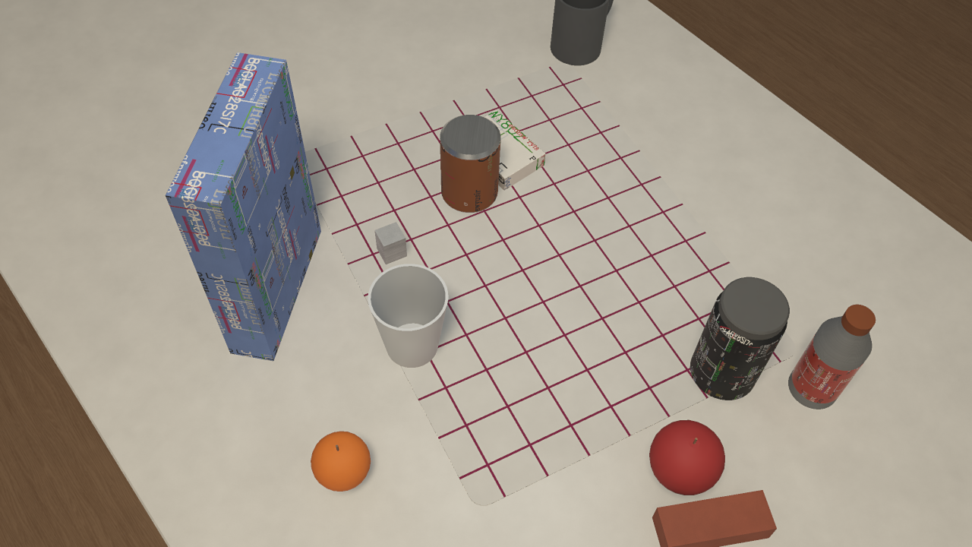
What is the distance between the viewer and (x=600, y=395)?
104.1cm

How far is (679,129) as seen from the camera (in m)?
1.280

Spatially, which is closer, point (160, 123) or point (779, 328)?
point (779, 328)

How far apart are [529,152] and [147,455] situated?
595 mm

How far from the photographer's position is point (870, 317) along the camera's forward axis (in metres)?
0.929

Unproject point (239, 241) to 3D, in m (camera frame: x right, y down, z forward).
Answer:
(-0.237, -0.030, 0.883)

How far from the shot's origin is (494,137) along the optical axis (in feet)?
3.650

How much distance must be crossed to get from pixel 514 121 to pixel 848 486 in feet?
2.074

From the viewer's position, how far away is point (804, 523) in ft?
3.160

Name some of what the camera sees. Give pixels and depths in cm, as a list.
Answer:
- box (248,205): 89.1 cm
- jar (739,338): 93.7 cm

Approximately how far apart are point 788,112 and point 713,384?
1.593 feet

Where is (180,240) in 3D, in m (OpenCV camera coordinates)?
(-0.382, -0.041, 1.151)

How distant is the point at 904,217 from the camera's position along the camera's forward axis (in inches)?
47.25

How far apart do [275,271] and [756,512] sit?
1.861 feet

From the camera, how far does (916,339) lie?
3.591 feet

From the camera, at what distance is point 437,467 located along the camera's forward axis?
0.989m

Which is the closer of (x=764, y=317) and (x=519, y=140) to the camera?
(x=764, y=317)
